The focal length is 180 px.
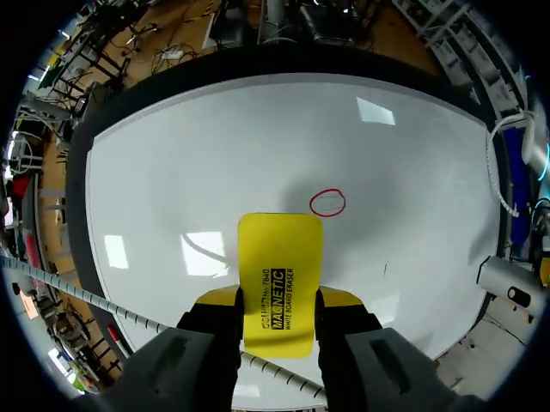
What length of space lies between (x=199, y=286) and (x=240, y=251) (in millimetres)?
132

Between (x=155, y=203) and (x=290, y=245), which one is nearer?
(x=290, y=245)

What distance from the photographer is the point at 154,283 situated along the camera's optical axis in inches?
7.20

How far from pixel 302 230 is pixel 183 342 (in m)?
0.077

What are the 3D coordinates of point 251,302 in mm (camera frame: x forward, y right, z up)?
(93, -16, -52)

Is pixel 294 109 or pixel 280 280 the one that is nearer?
pixel 280 280

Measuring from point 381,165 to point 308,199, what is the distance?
0.096 meters

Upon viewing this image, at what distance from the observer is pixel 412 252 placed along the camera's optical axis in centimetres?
18.3

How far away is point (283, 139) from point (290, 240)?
0.121m

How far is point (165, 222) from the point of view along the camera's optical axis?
17.9 centimetres

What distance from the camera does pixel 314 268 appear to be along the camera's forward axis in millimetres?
93

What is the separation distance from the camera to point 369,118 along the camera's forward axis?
6.86 inches

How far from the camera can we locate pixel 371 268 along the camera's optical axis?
183mm

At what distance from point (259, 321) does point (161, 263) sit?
159 millimetres

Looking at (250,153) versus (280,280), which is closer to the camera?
(280,280)

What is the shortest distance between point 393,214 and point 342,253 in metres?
0.077

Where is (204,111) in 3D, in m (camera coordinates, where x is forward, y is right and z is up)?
(0.174, -0.086, 0.114)

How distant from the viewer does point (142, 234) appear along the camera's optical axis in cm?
18.0

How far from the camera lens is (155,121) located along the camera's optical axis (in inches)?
6.83

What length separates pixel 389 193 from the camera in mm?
179

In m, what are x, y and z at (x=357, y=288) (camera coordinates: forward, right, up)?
(0.185, 0.091, -0.092)
